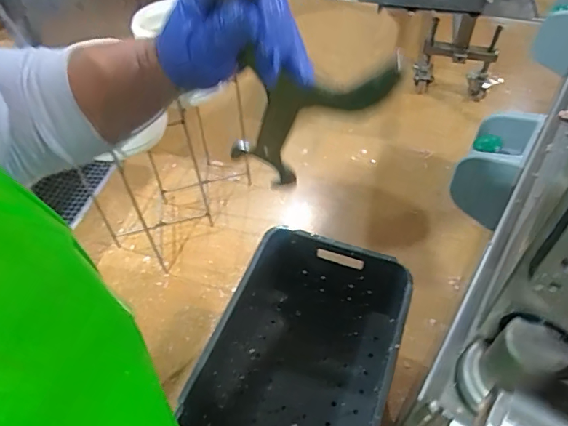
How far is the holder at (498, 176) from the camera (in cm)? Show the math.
Opposite edges: (536, 113), (484, 227)
Actual size ~ 22.1 cm
Apparent size = sqrt((536 - 484)**2 + (227 - 113)**2) = 125 px
Focal length ~ 460 px
Distance from the camera = focal length * actual size / apparent size = 460 * 22.1 / 125 = 81.3 cm
